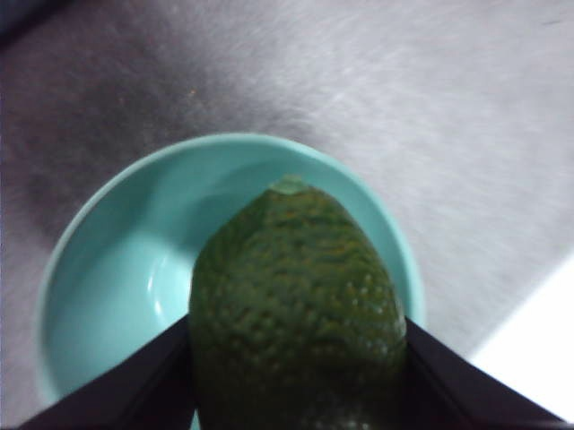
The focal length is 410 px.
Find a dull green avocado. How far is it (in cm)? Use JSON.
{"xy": [298, 329], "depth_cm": 7.3}
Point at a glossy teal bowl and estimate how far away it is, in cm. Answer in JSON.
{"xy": [117, 284], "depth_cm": 15.2}
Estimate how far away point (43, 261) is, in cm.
16.8
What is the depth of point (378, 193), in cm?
19.7
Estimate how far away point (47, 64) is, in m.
0.17
